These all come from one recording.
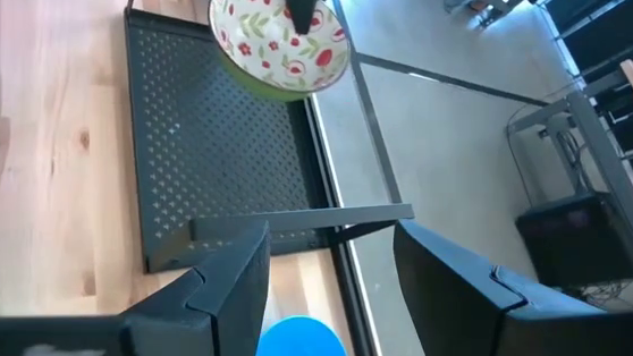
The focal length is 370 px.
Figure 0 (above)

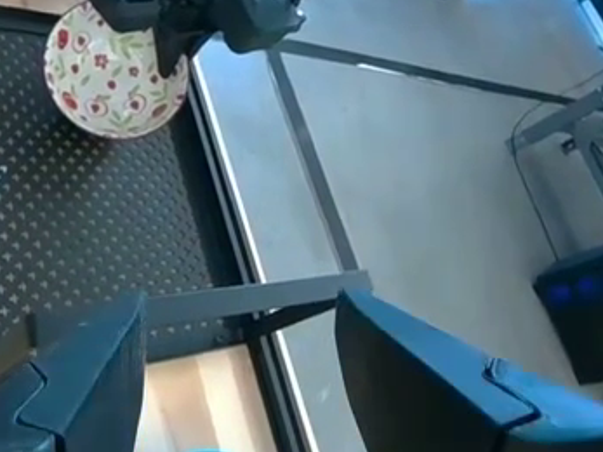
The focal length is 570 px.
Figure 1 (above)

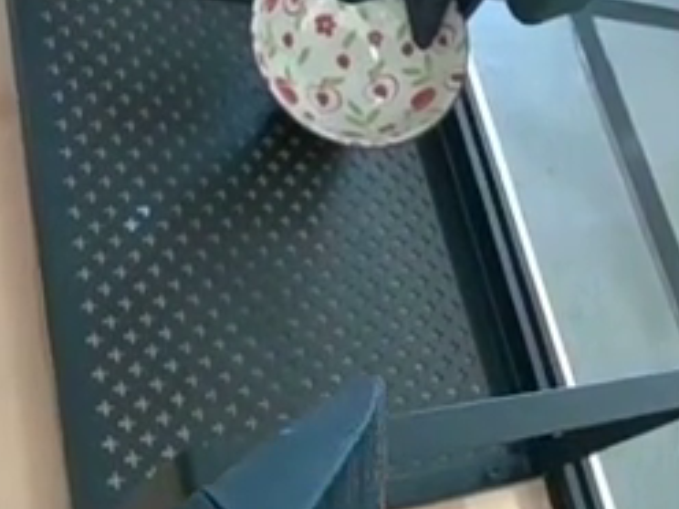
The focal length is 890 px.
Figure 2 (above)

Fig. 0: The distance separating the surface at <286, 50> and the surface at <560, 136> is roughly 3.1 m.
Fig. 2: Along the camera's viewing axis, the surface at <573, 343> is 1.6 m out.
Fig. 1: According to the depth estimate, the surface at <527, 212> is 2.9 m from the camera.
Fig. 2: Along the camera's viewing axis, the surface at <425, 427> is 0.3 m out.
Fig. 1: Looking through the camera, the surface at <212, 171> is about 0.5 m away.
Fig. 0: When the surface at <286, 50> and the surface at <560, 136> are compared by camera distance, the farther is the surface at <560, 136>.
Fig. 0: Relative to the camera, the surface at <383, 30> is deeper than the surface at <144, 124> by 2.1 m.
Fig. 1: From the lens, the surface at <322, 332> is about 1.7 m away.
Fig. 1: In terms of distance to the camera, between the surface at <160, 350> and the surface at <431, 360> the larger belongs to the surface at <160, 350>.
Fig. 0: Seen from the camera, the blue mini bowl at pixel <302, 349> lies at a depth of 0.4 m.
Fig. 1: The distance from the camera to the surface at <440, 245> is 2.3 m.
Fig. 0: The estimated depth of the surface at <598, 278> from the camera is 2.1 m.
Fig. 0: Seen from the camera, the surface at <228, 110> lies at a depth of 0.5 m.
